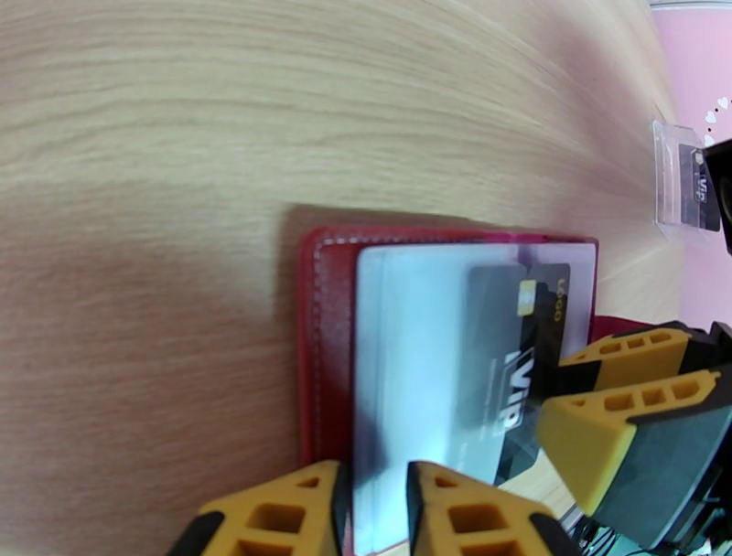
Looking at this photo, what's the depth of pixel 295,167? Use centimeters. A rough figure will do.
approximately 8 centimeters

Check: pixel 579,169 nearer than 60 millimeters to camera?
no

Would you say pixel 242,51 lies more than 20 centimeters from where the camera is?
no

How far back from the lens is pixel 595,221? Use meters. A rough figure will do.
approximately 0.17 meters

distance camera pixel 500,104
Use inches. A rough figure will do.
approximately 5 inches

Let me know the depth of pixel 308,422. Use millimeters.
approximately 82 millimeters

